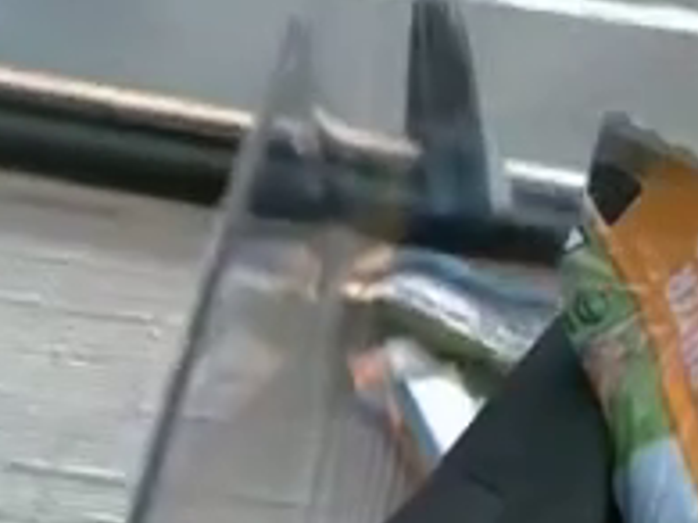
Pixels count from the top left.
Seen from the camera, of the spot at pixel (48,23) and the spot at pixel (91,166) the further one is the spot at pixel (48,23).
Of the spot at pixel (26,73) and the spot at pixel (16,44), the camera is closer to the spot at pixel (26,73).
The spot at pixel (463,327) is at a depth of 32.9 cm.
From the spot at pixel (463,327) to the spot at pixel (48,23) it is 149.0 cm.
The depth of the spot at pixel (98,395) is 34.0 cm.
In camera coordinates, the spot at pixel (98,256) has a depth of 36.9 cm.
